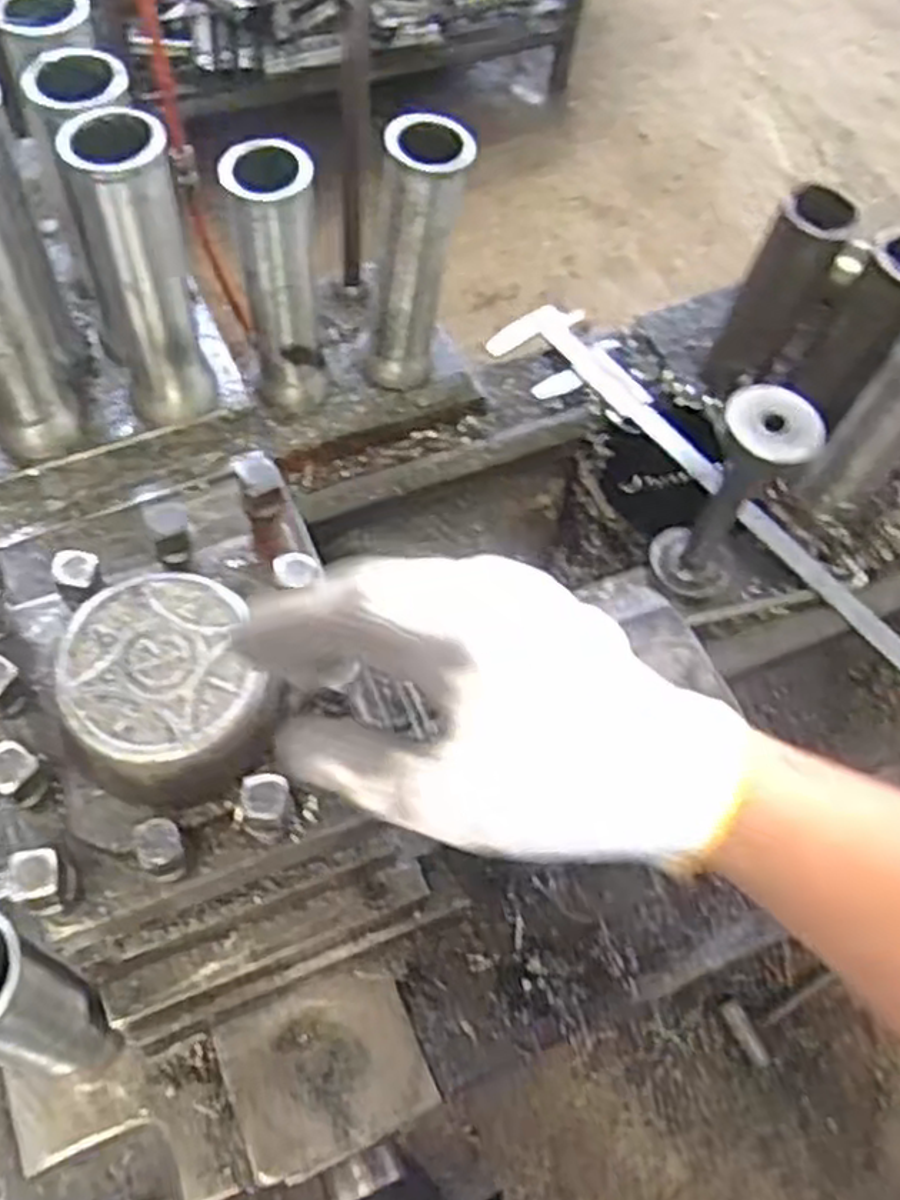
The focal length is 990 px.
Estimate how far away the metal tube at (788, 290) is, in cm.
71.7
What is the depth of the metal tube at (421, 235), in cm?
68.1
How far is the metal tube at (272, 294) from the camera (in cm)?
66.0
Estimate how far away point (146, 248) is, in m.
0.56
